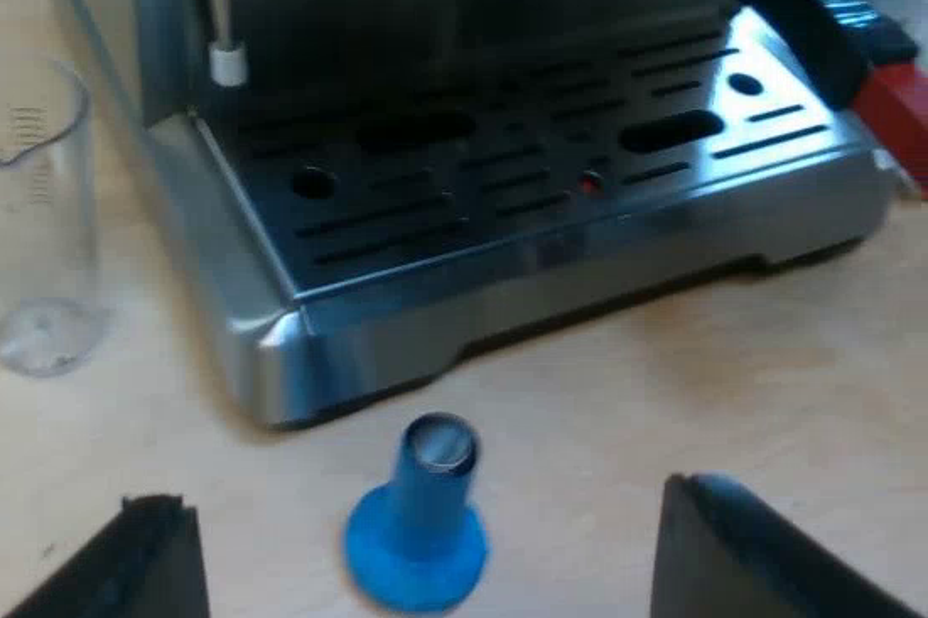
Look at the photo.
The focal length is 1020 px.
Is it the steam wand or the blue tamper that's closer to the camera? blue tamper
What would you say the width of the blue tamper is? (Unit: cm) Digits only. 4.5
